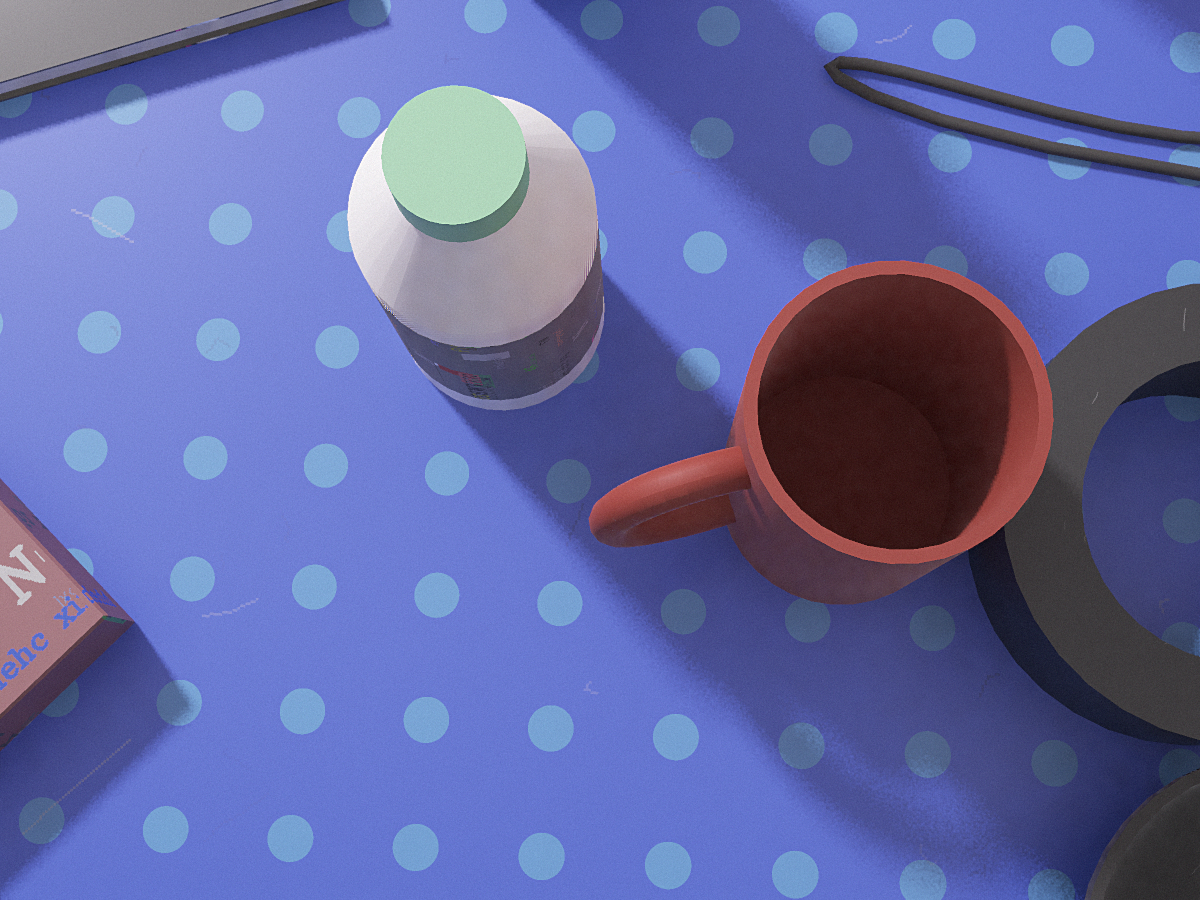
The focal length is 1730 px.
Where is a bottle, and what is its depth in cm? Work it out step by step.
Pixel: (482, 246)
Edges: (356, 260), (598, 235)
Span in the image = sqrt((598 - 356)^2 + (260 - 235)^2) = 243 px
Physical span: about 5.5 cm
Depth = focal length * physical span / span in the image = 1730 * 5.5 / 243 = 39.2 cm
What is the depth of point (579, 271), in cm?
39.4
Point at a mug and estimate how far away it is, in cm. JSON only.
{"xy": [862, 438], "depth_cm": 47.5}
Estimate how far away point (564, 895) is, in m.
0.46
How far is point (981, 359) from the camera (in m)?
0.40
